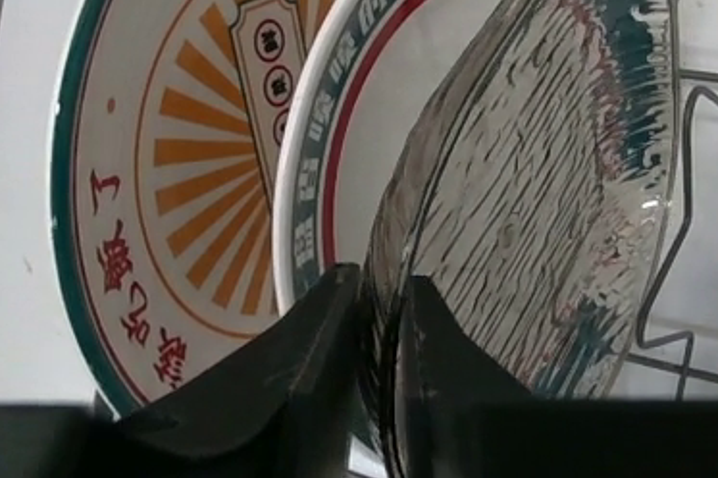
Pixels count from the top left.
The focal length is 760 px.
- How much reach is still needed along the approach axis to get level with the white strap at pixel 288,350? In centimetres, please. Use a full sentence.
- I don't see a white strap.
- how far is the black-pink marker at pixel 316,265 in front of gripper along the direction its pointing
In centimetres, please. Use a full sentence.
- This photo doesn't show any black-pink marker.
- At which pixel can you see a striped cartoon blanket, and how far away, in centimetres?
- I can't answer that: there isn't a striped cartoon blanket in the photo.
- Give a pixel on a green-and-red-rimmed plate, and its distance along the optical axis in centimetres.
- 380,58, 19.6 cm
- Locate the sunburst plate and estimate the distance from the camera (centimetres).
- 187,135, 20.3 cm
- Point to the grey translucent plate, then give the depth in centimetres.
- 543,174, 18.0 cm
